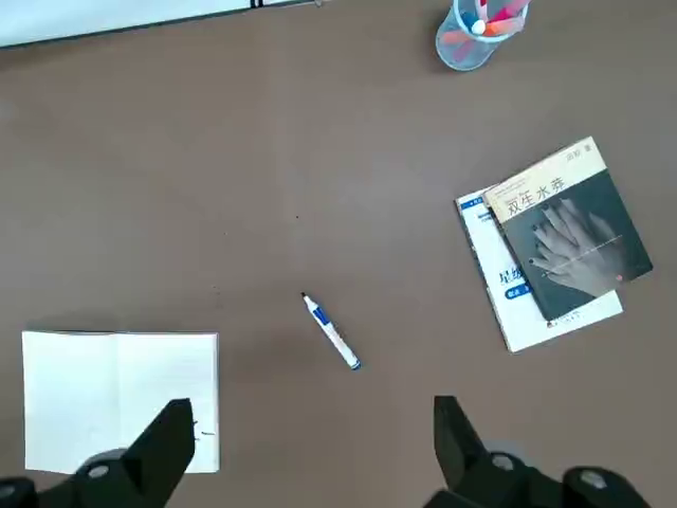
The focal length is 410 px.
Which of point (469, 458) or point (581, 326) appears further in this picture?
point (581, 326)

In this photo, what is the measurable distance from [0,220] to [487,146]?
2.376 ft

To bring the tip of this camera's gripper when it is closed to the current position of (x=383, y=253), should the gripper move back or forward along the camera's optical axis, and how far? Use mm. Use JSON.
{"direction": "forward", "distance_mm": 446}

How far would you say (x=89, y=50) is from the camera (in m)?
0.589

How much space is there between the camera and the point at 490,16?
19.85 inches

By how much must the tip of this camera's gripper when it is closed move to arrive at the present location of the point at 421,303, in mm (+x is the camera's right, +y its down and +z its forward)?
(129, 15, 449)

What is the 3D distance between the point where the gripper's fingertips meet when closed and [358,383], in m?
0.475

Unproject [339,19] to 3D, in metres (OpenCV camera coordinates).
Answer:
(-0.001, -0.341, 0.587)

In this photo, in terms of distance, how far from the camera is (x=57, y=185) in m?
0.598

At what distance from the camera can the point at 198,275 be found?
0.603m

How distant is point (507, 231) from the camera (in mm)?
577

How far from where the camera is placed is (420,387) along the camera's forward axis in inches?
24.01

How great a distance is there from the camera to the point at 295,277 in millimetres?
603

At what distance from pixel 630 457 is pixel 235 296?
641 millimetres

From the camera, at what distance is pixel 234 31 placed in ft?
1.928

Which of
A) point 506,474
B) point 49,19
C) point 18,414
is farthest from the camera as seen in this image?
point 18,414

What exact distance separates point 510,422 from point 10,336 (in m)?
0.761

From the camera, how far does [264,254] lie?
0.602 metres

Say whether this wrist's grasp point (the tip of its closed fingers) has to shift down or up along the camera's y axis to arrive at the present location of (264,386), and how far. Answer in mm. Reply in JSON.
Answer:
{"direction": "down", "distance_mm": 141}

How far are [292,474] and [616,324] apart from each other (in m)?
0.535

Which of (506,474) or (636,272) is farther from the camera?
(636,272)

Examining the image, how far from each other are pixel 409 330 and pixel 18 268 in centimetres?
58.9

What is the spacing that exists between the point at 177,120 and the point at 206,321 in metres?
0.298

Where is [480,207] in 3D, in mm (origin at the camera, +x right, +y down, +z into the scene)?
(202, -69, 587)

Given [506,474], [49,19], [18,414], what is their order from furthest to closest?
[18,414]
[49,19]
[506,474]

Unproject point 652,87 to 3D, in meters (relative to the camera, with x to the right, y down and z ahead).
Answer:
(0.453, -0.245, 0.590)

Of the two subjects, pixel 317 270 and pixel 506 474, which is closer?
pixel 506 474
